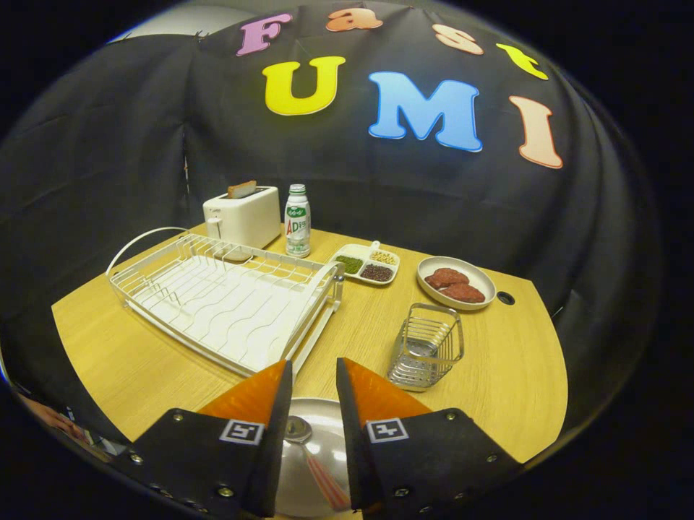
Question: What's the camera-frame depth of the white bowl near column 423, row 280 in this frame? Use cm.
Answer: 48.5 cm

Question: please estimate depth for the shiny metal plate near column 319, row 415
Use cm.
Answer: 21.1 cm

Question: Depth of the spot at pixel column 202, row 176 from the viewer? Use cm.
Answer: 81.1 cm

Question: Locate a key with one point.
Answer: Not found

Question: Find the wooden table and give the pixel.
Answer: column 138, row 361

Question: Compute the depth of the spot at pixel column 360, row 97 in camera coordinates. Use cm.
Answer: 56.0 cm

